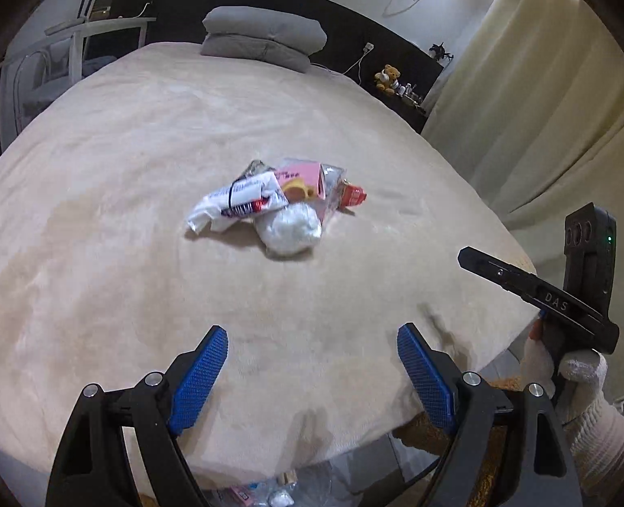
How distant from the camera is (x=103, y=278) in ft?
0.49

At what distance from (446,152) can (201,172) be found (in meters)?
1.90

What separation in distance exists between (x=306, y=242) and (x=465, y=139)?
6.036 ft

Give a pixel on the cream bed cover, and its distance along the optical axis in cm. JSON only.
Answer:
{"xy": [110, 196], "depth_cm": 20.1}

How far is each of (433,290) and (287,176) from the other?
23.3 centimetres

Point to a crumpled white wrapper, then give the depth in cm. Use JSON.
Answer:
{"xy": [236, 200], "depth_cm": 20.4}

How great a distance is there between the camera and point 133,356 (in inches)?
5.36

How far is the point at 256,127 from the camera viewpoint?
396 millimetres

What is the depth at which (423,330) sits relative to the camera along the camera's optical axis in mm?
262

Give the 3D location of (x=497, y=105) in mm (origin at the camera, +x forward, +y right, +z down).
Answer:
(1133, 1265, -1037)

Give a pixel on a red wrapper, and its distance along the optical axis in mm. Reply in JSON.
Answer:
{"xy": [353, 196], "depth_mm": 321}

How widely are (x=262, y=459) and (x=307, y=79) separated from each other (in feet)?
4.26

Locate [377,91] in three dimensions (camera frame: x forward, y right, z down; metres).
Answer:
(1.681, 0.529, -1.326)

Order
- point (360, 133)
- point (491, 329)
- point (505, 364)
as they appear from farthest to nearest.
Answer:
point (505, 364)
point (360, 133)
point (491, 329)

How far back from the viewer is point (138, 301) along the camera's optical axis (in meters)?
0.15

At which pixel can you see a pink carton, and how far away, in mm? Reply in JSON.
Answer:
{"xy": [303, 182], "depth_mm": 230}

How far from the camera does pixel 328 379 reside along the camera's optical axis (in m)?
0.20

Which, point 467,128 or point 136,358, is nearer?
point 136,358

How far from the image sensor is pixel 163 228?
8.19 inches

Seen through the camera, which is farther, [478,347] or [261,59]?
[261,59]

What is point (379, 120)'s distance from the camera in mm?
820

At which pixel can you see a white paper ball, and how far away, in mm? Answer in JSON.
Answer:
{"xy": [291, 228], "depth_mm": 225}
